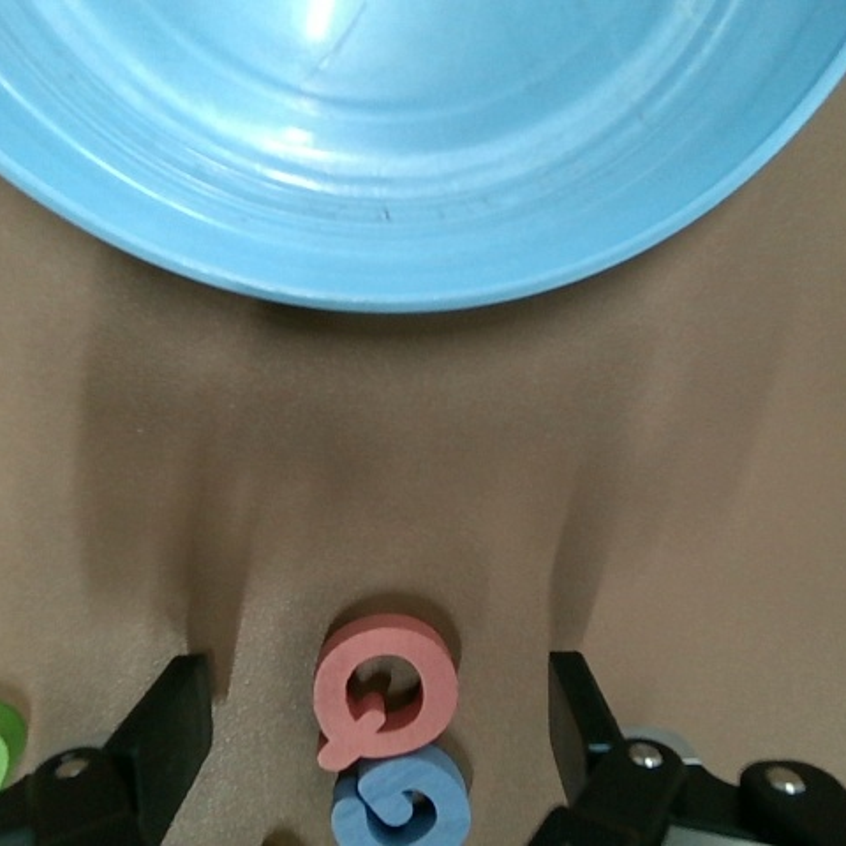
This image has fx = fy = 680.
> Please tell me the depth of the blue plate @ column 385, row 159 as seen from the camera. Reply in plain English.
Measured from the camera, the blue plate @ column 385, row 159 is 13.5 centimeters away.
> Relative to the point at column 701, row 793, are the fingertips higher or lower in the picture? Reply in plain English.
The fingertips are higher in the picture.
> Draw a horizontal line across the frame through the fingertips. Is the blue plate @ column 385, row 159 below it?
No.
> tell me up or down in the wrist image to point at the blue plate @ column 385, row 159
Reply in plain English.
In the camera picture, the jaws need to travel toward the blue plate @ column 385, row 159 by going up.
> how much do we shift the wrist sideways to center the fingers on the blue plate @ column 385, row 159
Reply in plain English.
With respect to the gripper tips, the lateral displacement of the blue plate @ column 385, row 159 is 0.3 centimeters right.
